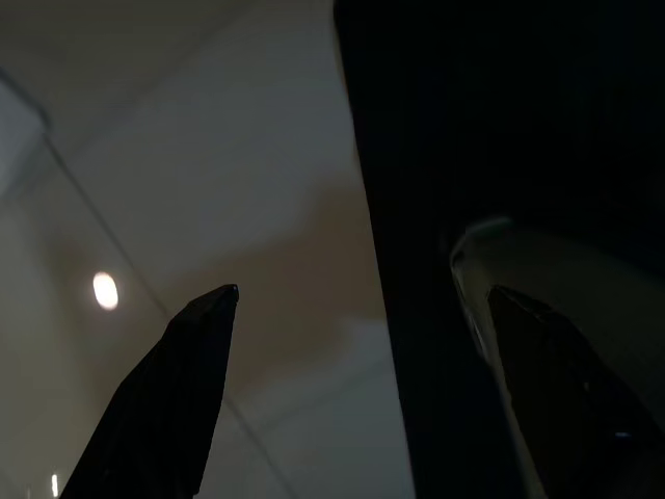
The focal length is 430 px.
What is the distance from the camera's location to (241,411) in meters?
0.836

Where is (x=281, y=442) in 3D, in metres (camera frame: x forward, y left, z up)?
(0.840, 0.109, -0.390)

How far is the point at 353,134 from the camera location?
69.3 cm

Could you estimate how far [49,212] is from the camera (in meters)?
0.833

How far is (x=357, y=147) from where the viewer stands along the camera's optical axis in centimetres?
69.3

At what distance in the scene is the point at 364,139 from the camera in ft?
2.261

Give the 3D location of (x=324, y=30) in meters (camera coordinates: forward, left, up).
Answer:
(0.678, 0.018, 0.341)

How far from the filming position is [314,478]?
0.842 m

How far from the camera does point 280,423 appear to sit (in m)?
0.833

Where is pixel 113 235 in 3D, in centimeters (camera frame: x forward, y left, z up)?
(81.9, 42.8, 1.8)

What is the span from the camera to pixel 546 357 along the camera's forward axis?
86mm

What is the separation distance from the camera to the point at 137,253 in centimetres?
81.4
